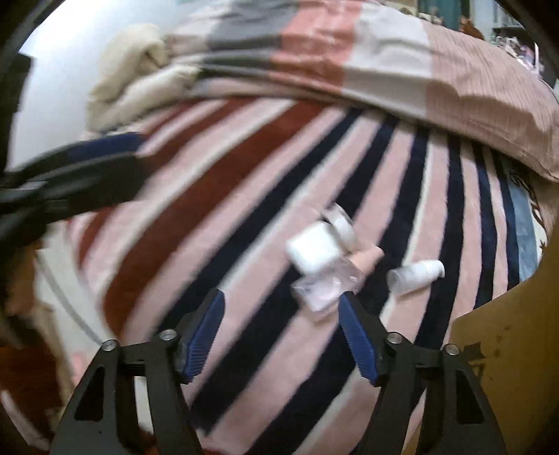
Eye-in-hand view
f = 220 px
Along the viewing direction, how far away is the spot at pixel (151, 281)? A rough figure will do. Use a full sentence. The spot at pixel (151, 281) has a depth from the camera of 195 mm.
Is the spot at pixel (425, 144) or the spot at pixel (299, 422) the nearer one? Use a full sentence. The nearer to the camera, of the spot at pixel (425, 144) and the spot at pixel (299, 422), is the spot at pixel (299, 422).
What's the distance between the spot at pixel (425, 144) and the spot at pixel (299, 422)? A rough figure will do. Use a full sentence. Measured point to point, the spot at pixel (425, 144) and the spot at pixel (299, 422) are 433 mm apart.
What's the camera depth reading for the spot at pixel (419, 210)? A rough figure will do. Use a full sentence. The z-distance from the camera to the spot at pixel (419, 210) is 217 mm.
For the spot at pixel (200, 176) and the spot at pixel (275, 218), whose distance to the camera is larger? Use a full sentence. Of the spot at pixel (200, 176) and the spot at pixel (275, 218), the more distant from the viewpoint is the spot at pixel (200, 176).
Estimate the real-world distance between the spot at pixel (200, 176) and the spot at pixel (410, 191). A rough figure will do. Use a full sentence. The segment joining the spot at pixel (200, 176) and the spot at pixel (410, 191) has a length of 279 mm.
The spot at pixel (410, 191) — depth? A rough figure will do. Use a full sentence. The estimated depth of the spot at pixel (410, 191) from the camera is 234 mm.
